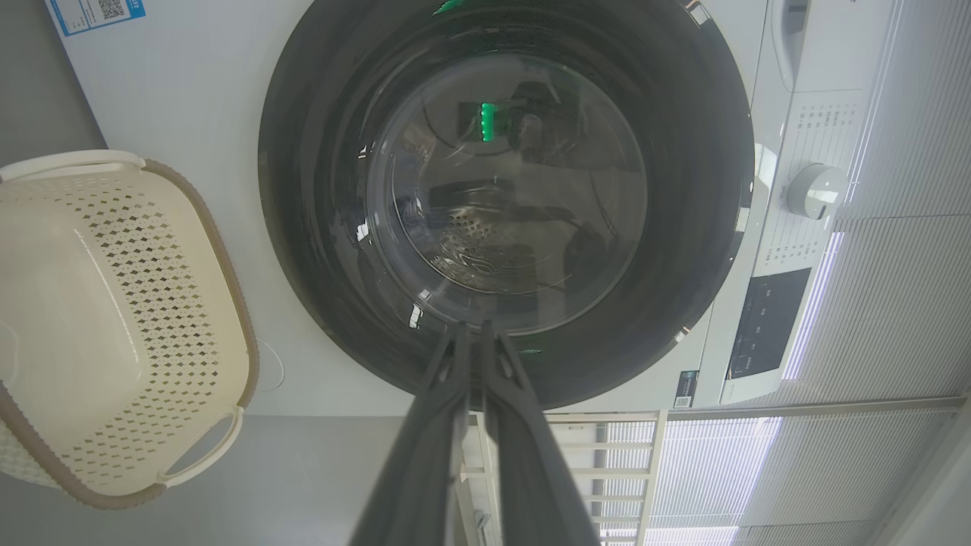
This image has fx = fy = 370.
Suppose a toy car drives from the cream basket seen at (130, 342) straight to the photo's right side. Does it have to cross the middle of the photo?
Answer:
Yes.
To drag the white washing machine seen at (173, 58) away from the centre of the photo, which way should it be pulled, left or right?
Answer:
Left.
